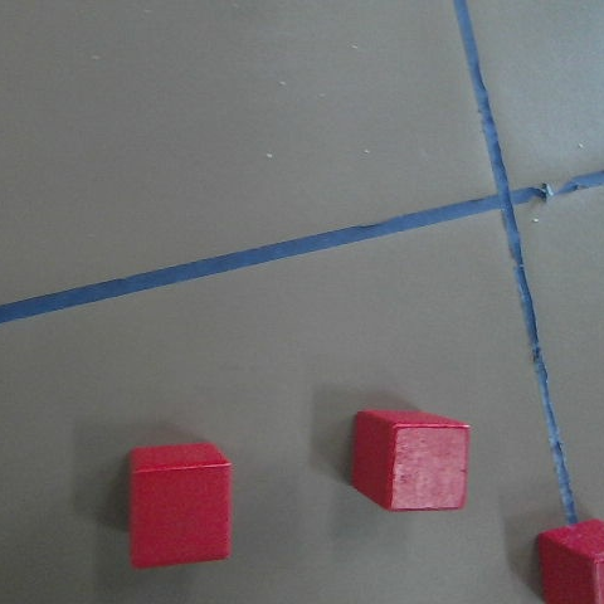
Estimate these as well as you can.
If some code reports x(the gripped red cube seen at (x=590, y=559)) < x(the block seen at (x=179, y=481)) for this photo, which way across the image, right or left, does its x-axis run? left
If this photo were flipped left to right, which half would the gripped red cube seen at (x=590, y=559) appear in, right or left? left
